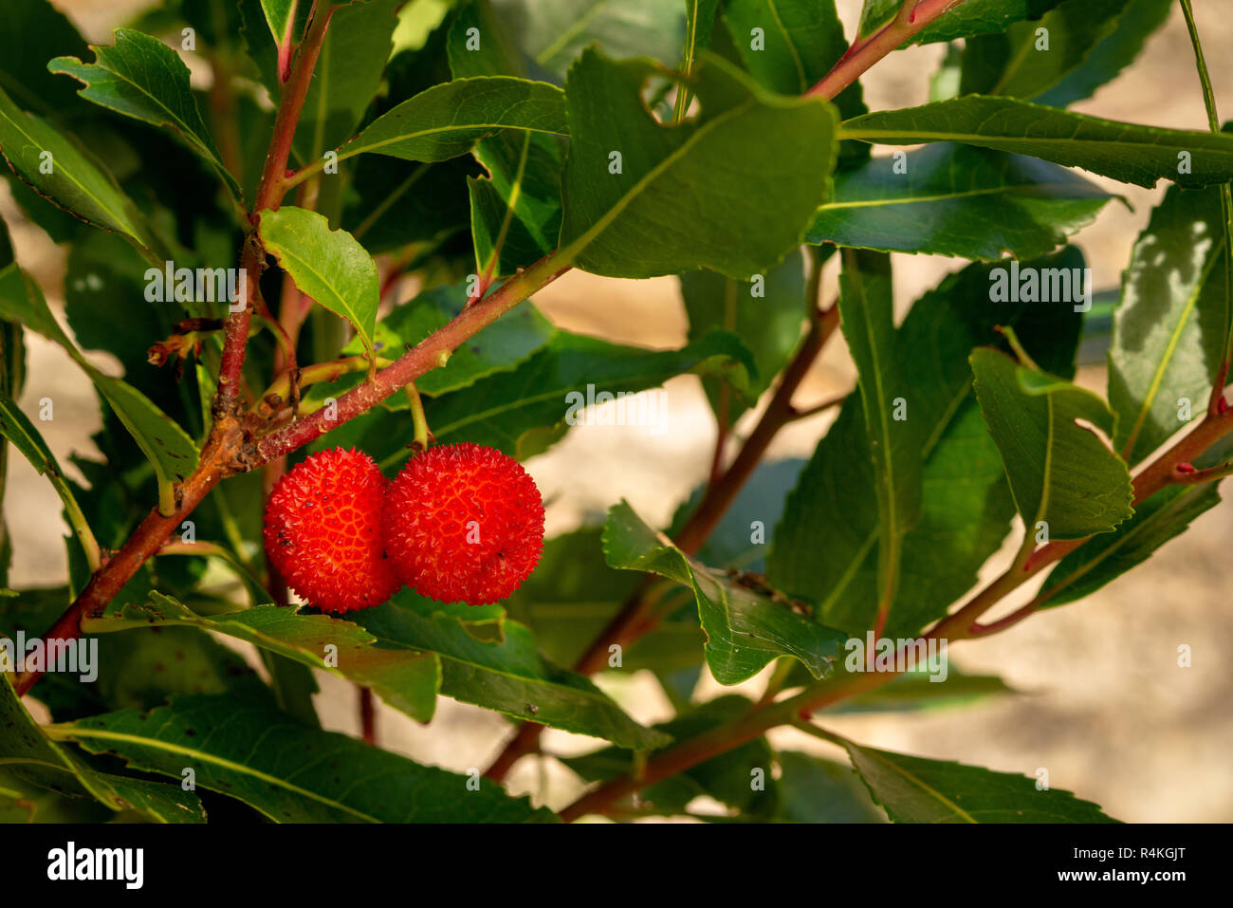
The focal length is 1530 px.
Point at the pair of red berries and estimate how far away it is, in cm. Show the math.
Position in the image: (406, 527)
Edge pixels: (266, 534), (542, 522)
Apparent size = √((542 - 266)² + (534 - 522)²) = 276 px
Actual size ≈ 3.6 cm
Distance from the camera = focal length · actual size / apparent size = 1530 · 3.6 / 276 = 20.0 cm
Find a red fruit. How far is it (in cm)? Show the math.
Position in the image: (331, 532)
Edge pixels: (320, 453), (343, 611)
Apparent size = √((343 - 320)² + (611 - 453)²) = 160 px
Actual size ≈ 2.1 cm
Distance from the camera = focal length · actual size / apparent size = 1530 · 2.1 / 160 = 20.1 cm
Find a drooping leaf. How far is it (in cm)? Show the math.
Position in the image: (288, 765)
Edge pixels: (48, 728), (551, 817)
Apparent size = √((551 - 48)² + (817 - 728)²) = 511 px
Actual size ≈ 7.3 cm
Distance from the camera = focal length · actual size / apparent size = 1530 · 7.3 / 511 = 21.9 cm
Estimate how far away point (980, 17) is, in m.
0.201
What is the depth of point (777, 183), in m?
0.161
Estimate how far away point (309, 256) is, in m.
0.180
